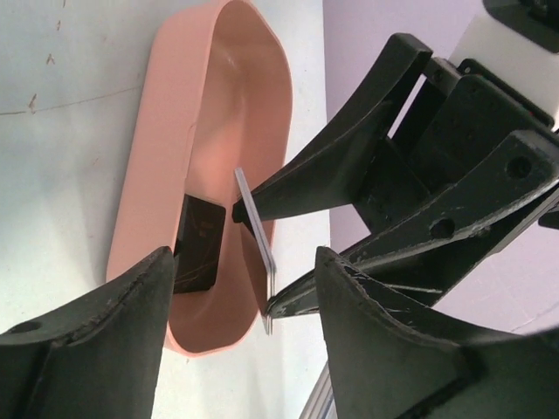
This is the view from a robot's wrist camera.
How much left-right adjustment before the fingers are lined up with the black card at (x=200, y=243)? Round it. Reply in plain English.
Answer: For the black card at (x=200, y=243): 3 centimetres to the left.
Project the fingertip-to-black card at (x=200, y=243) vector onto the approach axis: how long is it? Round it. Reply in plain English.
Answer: Around 5 centimetres to go.
